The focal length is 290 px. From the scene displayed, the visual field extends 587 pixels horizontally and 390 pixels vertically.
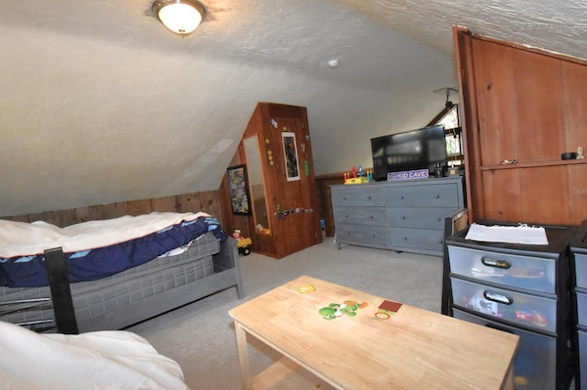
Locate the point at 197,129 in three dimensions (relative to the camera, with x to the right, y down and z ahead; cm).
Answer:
(-114, -78, 342)

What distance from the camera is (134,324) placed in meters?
2.22

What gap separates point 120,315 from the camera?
2.05m

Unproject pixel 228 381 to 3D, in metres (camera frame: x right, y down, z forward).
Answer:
(-0.36, 1.02, 1.60)

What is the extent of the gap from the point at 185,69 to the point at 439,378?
2.77 m

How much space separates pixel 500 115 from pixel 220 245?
236 cm

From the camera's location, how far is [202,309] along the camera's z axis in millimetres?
2503

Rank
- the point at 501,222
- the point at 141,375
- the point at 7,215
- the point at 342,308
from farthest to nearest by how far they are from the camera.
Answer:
the point at 7,215, the point at 501,222, the point at 342,308, the point at 141,375

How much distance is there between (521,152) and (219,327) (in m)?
2.32

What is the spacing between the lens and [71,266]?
192 cm

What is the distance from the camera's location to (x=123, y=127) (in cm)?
290

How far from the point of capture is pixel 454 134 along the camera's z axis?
4.63 meters

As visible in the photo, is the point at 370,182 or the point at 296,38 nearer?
the point at 296,38

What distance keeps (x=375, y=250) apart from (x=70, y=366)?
319 cm

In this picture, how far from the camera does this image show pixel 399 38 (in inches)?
114

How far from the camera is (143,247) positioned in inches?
84.9

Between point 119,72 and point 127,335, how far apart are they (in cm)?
205

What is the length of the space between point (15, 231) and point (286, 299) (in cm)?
207

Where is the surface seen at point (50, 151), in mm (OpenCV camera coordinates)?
(-2324, -423, 2773)

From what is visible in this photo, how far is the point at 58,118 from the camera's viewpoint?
8.24 feet

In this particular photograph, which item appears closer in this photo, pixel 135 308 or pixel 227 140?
pixel 135 308

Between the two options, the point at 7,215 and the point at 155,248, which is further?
the point at 7,215

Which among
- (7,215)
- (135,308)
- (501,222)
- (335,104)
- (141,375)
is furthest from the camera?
(335,104)
